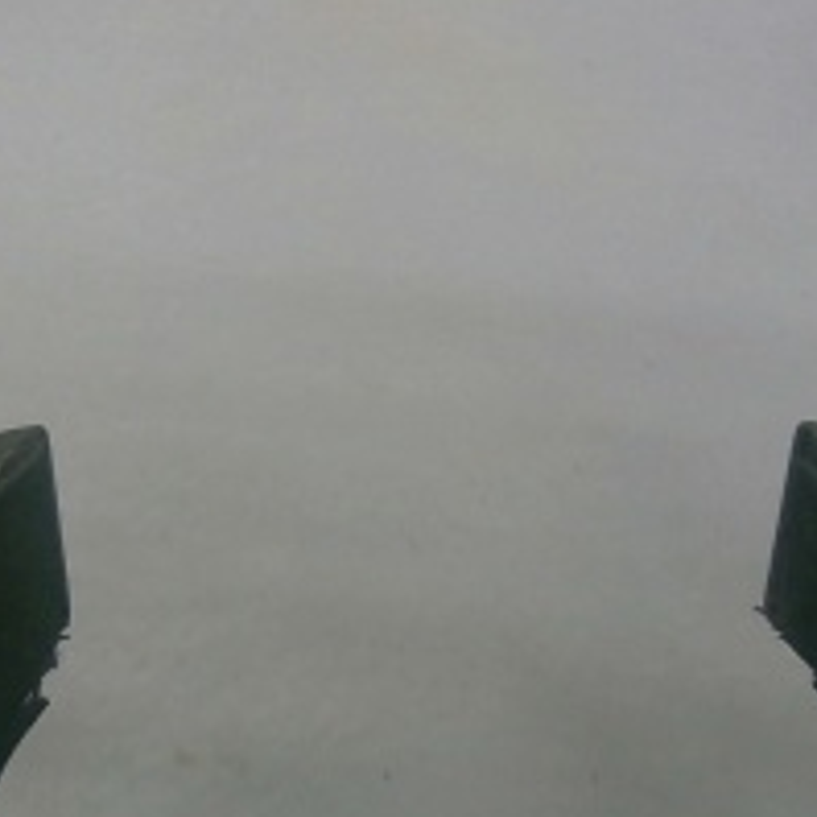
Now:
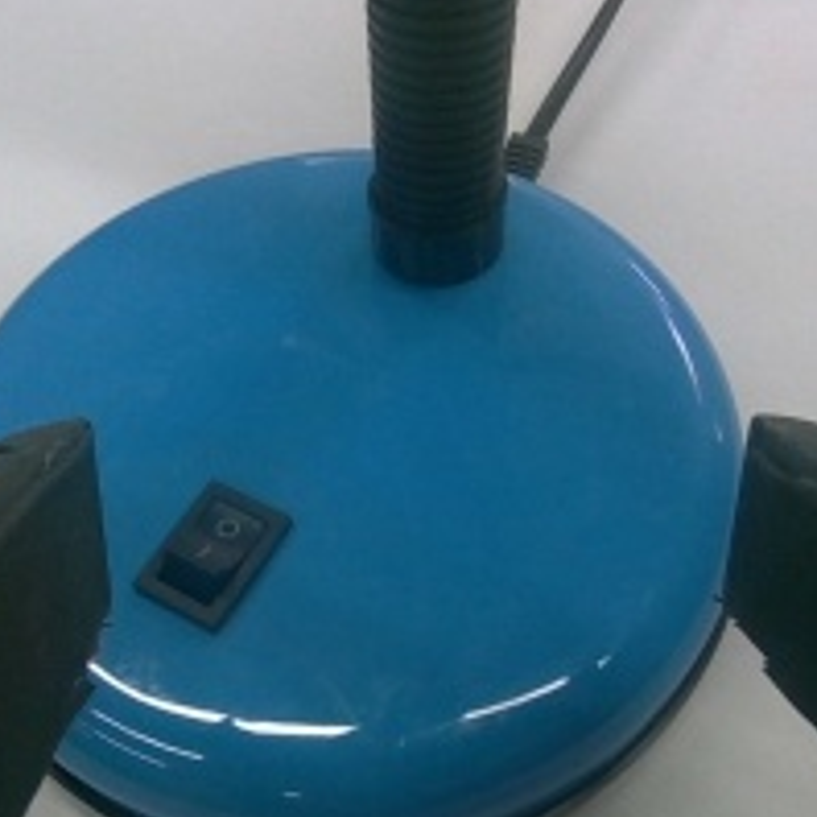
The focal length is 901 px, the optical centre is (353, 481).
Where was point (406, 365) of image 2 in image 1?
out of view
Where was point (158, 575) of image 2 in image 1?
out of view
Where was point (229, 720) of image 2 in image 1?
out of view
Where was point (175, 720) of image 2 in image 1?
out of view
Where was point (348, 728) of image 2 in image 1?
out of view
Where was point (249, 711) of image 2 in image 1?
out of view
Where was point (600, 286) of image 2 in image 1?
out of view
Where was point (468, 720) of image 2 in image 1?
out of view
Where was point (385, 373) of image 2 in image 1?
out of view
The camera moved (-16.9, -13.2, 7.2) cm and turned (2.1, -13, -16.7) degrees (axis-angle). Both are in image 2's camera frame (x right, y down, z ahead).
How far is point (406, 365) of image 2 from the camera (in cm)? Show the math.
Same point in image 1: out of view, so can't triangulate
Depth ≈ 15.3 cm
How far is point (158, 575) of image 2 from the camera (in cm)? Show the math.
Same point in image 1: out of view, so can't triangulate
Depth ≈ 13.3 cm
